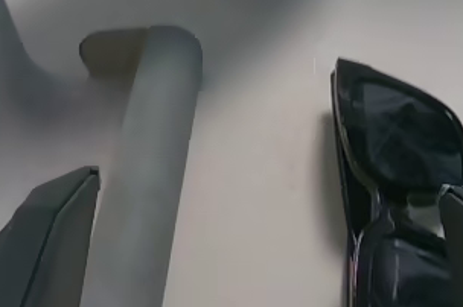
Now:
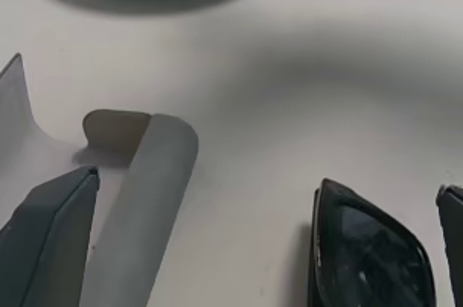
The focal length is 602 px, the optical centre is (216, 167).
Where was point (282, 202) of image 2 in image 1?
[299, 95]
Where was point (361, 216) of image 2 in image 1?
[383, 91]
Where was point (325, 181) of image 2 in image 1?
[339, 61]
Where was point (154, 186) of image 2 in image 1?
[162, 97]
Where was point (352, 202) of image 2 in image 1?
[371, 79]
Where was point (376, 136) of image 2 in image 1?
[387, 11]
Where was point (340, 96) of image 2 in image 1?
out of view
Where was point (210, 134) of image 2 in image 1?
[213, 41]
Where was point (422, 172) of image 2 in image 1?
[441, 39]
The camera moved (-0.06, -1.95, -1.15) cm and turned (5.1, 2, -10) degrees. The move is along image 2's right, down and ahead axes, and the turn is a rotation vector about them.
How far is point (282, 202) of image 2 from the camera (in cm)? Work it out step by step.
Same point in image 1: (299, 95)
Lens distortion: small
Corrected for the turn = (299, 95) rotated by (-5.1, -2, 10) degrees = (284, 162)
Parallax in y = 162 − 202 = -40 px
Pixels from centre = 162 − 167 = -5 px
Depth = (focal length × move down − pixels from centre × move ahead) / parallax = (602 × (-1.95) − (-5) × (-1.15)) / (-40) = (-1173.9 − 5.75) / (-40) = -1179.65 / (-40) = 29.5 cm
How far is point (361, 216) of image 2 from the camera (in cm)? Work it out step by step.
Same point in image 1: (383, 91)
Lens distortion: small
Corrected for the turn = (383, 91) rotated by (-5.1, -2, 10) degrees = (366, 173)
Parallax in y = 173 − 216 = -43 px
Pixels from centre = 173 − 167 = 6 px
Depth = (focal length × move down − pixels from centre × move ahead) / parallax = (602 × (-1.95) − 6 × (-1.15)) / (-43) = (-1173.9 − (-6.9)) / (-43) = -1167 / (-43) = 27.1 cm
